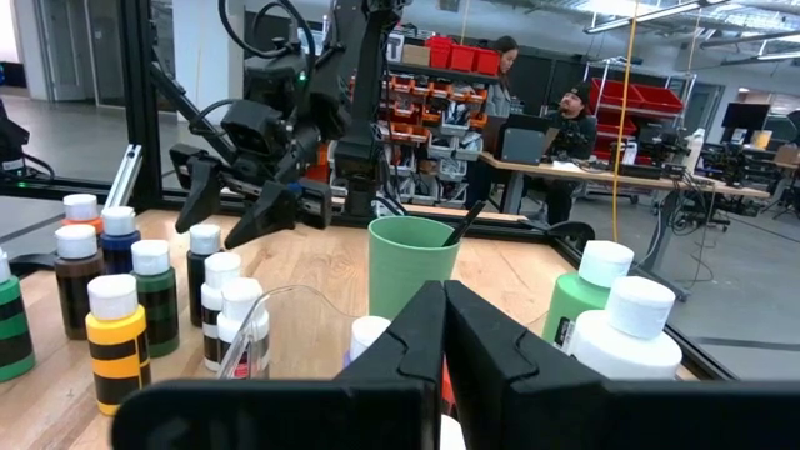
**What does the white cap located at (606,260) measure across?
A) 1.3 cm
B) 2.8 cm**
B

